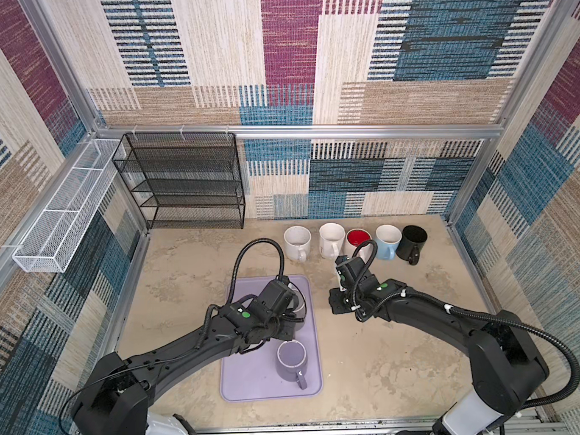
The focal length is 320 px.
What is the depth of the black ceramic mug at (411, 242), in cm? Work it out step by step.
Opposite edges: (405, 259), (417, 225)
True size ≈ 12.0 cm
Size in pixels = √((417 − 405)² + (259 − 225)²) = 36 px
Depth = focal length × true size / size in pixels = 320 × 12.0 / 36 = 106.7 cm
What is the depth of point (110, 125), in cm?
95.0
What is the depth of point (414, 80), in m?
0.872
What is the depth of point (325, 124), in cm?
97.4
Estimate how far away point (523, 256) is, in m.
0.908
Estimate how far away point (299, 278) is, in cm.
106.0
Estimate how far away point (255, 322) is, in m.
0.588
